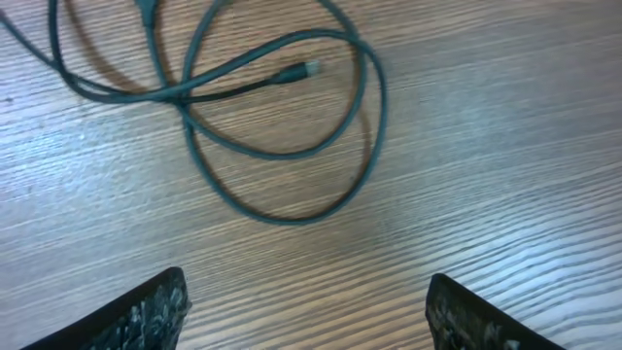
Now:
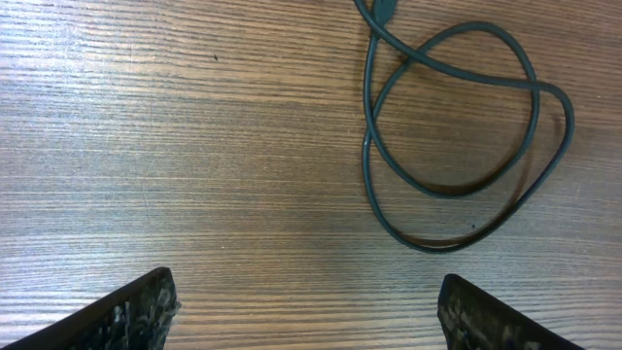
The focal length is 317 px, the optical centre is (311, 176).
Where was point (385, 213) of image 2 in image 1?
[246, 194]
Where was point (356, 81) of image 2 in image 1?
[156, 76]
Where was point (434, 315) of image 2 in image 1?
[354, 285]
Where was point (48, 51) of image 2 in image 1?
out of view
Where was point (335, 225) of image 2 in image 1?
[198, 222]
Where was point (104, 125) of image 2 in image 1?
out of view
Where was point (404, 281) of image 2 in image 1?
[301, 259]
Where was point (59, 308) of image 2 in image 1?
out of view
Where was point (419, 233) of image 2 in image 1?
[294, 204]
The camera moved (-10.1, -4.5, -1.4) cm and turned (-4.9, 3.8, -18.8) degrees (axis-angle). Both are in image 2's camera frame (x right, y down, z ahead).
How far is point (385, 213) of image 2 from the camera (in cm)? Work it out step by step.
In image 1: (246, 194)
Lens distortion: small
With the camera's turn undone = (246, 194) rotated by (4.9, -3.8, 18.8) degrees = (226, 142)
Shift in x = 226 - 385 = -159 px
Pixels from centre = 226 - 311 = -85 px
Depth = (focal length · move right - pixels from centre · move ahead) / shift = (317 · (-10.1) - (-85) · (-1.4)) / (-159) = (-3201.7 - 119) / (-159) = -3320.7 / (-159) = 20.9 cm
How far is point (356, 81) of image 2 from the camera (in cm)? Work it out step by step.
In image 1: (156, 76)
Lens distortion: small
With the camera's turn undone = (156, 76) rotated by (4.9, -3.8, 18.8) degrees = (171, -10)
Shift in x = 171 - 356 = -185 px
Pixels from centre = 171 - 311 = -140 px
Depth = (focal length · move right - pixels from centre · move ahead) / shift = (317 · (-10.1) - (-140) · (-1.4)) / (-185) = (-3201.7 - 196) / (-185) = -3397.7 / (-185) = 18.4 cm
